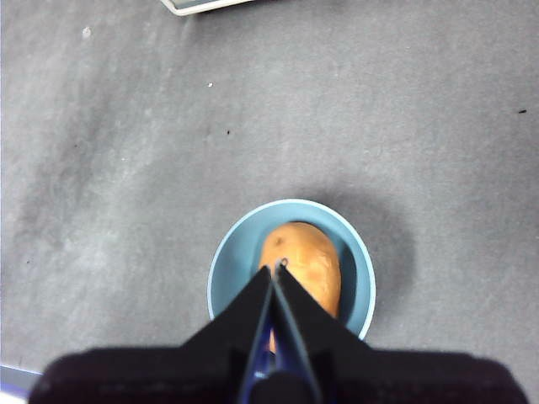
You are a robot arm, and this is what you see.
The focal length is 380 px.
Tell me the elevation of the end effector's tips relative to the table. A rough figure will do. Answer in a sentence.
The fingertips are 18 cm off the table.
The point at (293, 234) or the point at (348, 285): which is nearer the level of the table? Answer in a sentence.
Of the point at (293, 234) and the point at (348, 285), the point at (348, 285) is lower.
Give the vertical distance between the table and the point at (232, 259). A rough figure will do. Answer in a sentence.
The point at (232, 259) is 4 cm above the table.
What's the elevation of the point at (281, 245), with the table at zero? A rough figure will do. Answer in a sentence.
The point at (281, 245) is 6 cm above the table.
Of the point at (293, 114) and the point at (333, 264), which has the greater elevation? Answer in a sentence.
The one that's higher is the point at (333, 264).
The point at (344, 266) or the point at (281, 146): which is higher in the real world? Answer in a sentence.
Of the point at (344, 266) and the point at (281, 146), the point at (344, 266) is higher.
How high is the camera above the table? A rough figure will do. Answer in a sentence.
The camera is 30 cm above the table.
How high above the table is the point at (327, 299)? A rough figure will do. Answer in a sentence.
Measured up from the table, the point at (327, 299) is at 5 cm.
